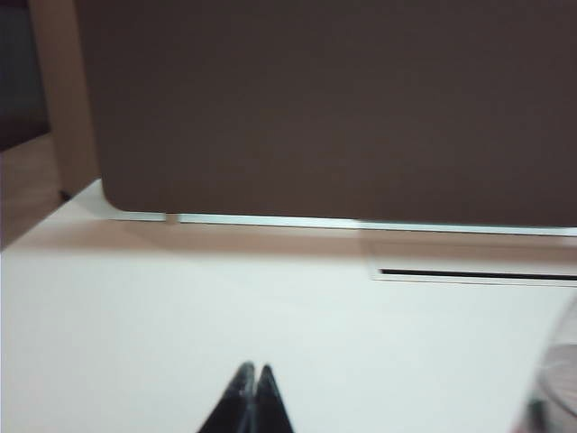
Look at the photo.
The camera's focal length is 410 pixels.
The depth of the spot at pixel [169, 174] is 61.3cm.
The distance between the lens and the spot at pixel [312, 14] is 50.4cm.
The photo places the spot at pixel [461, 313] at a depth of 47.7cm.
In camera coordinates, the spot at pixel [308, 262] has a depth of 57.0cm.
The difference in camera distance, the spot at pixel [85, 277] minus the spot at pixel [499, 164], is -8.3cm.
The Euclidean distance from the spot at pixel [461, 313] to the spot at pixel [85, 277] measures 46.0cm.
